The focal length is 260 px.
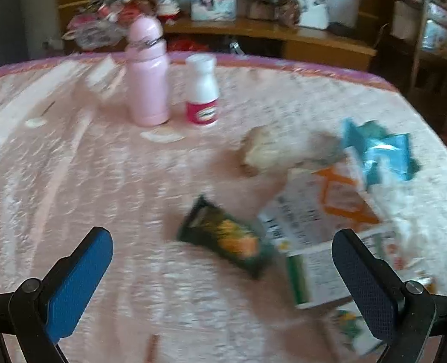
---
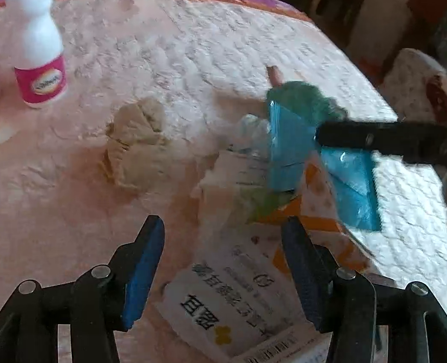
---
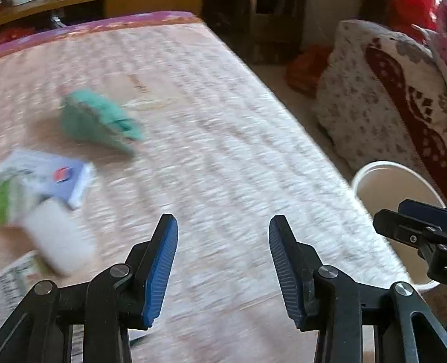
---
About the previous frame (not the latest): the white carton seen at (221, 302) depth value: 0.137 meters.
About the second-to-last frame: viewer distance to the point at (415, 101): 0.743 meters.
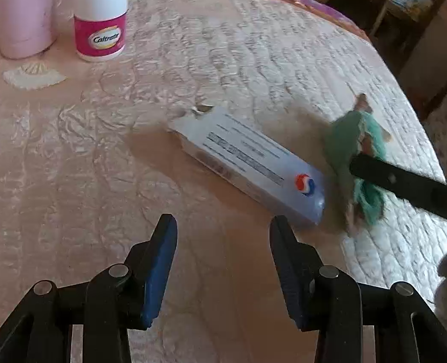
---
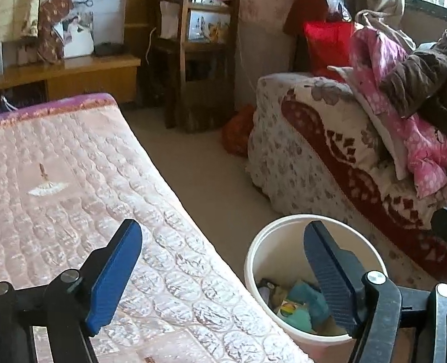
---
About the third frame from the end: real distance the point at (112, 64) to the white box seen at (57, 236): 0.331 meters.
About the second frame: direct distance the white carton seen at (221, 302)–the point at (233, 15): 0.456 meters.
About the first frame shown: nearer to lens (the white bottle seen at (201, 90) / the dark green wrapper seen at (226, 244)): The dark green wrapper.
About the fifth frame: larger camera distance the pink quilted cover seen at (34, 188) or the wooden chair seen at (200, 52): The wooden chair.
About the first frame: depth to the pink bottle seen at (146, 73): 0.340 meters.
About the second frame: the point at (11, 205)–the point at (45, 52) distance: 0.122 meters.
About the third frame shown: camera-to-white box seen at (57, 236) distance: 0.173 meters.
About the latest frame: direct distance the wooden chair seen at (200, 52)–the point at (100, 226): 1.325 meters.
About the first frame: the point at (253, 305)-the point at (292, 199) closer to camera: The point at (253, 305).
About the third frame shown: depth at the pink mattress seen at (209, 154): 0.290 meters.
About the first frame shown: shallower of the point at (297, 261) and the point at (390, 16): The point at (297, 261).
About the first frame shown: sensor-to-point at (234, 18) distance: 1.332 meters.
